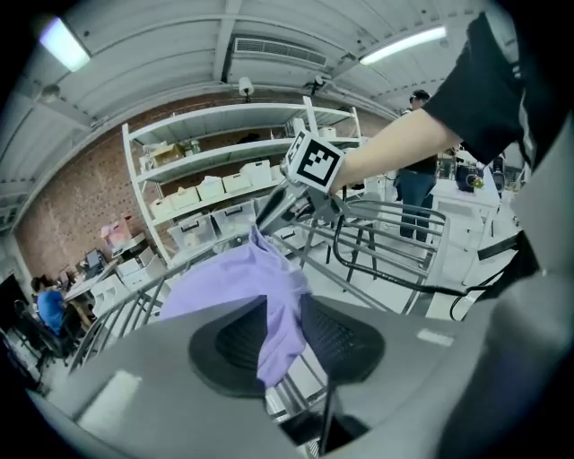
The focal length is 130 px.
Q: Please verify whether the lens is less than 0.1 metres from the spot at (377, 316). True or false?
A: true
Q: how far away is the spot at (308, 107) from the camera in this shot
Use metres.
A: 1.3 metres
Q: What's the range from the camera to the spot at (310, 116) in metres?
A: 1.3 metres
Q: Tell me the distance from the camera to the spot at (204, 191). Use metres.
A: 1.1 metres
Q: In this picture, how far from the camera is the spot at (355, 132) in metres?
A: 1.8 metres
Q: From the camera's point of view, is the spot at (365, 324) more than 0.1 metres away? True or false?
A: false
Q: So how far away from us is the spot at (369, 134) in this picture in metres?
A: 2.8 metres
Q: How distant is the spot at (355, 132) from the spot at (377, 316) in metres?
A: 2.7 metres
